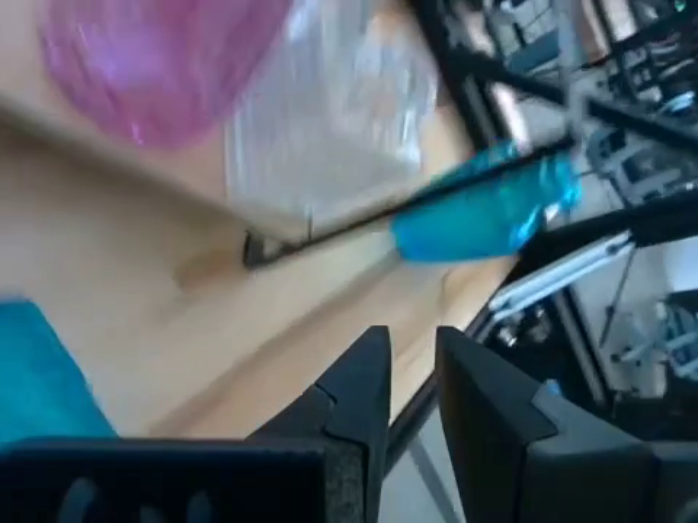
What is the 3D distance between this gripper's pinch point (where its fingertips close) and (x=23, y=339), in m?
0.127

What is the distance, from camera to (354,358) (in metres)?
0.086

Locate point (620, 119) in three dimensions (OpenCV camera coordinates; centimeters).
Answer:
(24.7, -12.9, 41.4)

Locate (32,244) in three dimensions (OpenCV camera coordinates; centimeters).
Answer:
(-12.6, -0.7, 19.4)

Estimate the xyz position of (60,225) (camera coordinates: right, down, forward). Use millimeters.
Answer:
(-120, -15, 203)

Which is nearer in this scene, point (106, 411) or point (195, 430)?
point (106, 411)

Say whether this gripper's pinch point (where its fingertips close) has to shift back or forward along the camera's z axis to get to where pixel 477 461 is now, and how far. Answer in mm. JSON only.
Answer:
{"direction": "back", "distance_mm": 34}

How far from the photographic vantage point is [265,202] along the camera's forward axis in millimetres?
216

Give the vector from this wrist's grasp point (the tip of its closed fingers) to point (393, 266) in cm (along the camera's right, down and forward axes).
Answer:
(1.8, -1.6, 24.8)

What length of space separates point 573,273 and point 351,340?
275 millimetres

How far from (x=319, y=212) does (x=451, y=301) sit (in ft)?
0.687

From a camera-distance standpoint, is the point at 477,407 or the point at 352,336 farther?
the point at 352,336

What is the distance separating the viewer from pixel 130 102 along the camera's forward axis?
0.168 meters

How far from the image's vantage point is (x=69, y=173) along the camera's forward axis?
0.211 metres

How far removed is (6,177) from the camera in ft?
0.636

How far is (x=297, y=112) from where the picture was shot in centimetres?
18.4

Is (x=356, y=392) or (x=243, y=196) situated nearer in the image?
(x=356, y=392)

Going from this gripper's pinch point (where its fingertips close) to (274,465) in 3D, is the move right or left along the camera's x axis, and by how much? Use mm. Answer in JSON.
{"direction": "left", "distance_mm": 22}

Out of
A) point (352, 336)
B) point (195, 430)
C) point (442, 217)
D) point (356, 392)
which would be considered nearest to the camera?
point (356, 392)

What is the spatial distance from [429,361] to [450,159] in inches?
8.33

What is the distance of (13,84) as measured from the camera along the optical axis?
0.163m

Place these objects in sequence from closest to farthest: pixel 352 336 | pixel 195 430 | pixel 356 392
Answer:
pixel 356 392, pixel 195 430, pixel 352 336

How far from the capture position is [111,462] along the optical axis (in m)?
0.034

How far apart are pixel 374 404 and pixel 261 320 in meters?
0.201

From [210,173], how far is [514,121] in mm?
427

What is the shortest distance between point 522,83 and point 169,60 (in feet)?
1.297

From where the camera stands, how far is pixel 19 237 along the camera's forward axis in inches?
7.54
